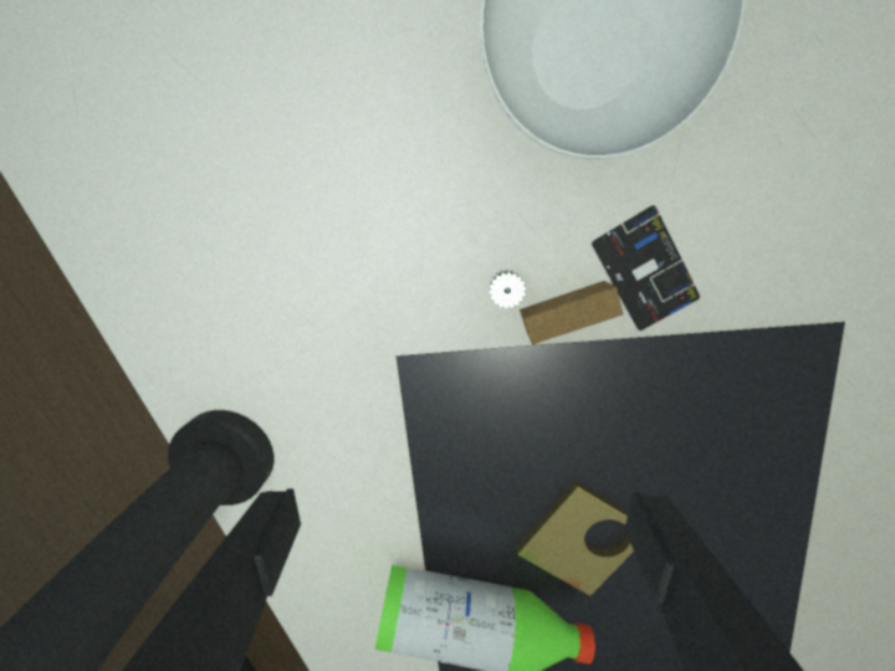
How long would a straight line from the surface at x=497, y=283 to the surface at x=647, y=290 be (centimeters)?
12.2 cm.
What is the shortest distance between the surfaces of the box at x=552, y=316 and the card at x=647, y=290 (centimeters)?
0.4 cm.
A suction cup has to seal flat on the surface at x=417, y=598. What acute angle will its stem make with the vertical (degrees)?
66°.
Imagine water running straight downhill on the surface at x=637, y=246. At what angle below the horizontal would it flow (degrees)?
0°.
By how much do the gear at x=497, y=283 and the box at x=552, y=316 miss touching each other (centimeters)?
1.0 cm.
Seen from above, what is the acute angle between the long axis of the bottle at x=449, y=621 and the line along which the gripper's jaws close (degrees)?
11°.
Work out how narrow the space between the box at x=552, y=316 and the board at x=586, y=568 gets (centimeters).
14.8 cm.
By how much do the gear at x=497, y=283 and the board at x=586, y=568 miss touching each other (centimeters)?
18.0 cm.
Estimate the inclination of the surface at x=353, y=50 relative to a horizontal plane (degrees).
0°.
